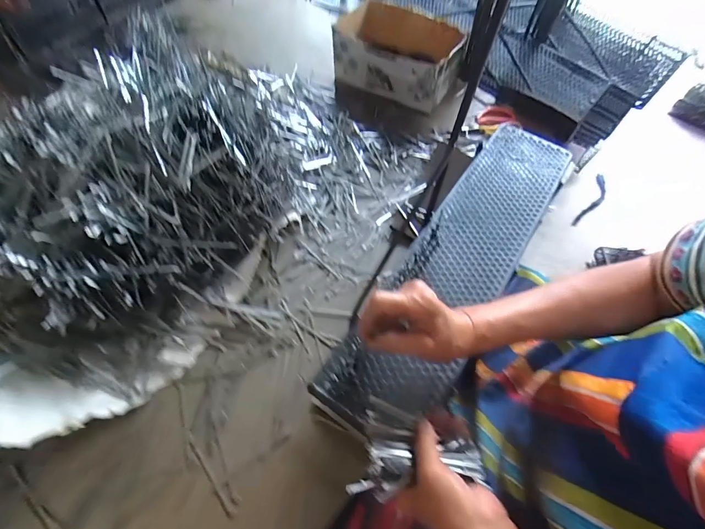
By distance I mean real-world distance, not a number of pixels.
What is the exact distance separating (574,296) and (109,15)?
1.269 metres

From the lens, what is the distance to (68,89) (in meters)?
0.676

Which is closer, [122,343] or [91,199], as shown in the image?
[91,199]

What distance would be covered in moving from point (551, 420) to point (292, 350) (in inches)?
13.26

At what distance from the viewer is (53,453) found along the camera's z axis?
0.443 metres

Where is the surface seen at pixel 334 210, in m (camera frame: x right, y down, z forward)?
(-0.034, -0.104, 0.658)

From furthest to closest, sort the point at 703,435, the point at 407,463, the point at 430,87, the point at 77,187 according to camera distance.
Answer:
1. the point at 430,87
2. the point at 77,187
3. the point at 407,463
4. the point at 703,435

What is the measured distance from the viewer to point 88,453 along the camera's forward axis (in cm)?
44.9

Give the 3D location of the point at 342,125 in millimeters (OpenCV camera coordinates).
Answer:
(-21, -308, 756)

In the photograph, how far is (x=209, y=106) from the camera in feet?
1.799

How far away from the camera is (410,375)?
421 millimetres

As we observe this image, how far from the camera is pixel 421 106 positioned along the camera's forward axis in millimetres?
799

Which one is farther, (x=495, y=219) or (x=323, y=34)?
(x=323, y=34)

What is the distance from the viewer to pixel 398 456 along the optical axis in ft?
1.092

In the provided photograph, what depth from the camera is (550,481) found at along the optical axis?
31.0 centimetres

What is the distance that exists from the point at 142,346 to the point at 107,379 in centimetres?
5.7

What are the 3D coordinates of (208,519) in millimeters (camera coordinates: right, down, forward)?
(-172, 305, 409)

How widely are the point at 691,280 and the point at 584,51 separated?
87.3 cm

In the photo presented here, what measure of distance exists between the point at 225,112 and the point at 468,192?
1.399 feet

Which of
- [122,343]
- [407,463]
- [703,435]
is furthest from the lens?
[122,343]

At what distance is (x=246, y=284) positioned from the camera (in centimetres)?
54.7

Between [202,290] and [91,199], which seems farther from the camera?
[202,290]

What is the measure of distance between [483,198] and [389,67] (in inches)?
15.93
